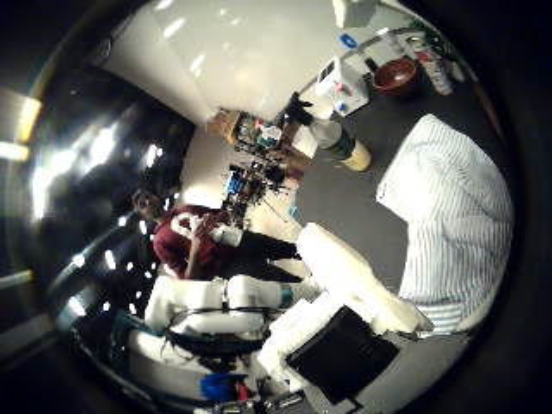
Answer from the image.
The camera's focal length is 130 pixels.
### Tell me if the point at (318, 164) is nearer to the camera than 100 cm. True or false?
True.

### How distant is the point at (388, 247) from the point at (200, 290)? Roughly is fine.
Just about 49 cm.

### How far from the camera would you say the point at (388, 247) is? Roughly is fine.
Somewhere near 23 cm.

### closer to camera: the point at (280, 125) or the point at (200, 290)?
The point at (200, 290) is closer.

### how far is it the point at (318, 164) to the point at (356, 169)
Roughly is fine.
Roughly 27 cm in a straight line.

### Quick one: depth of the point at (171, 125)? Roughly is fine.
Estimated at 295 cm.

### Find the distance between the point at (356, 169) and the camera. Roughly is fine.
Approximately 36 cm.

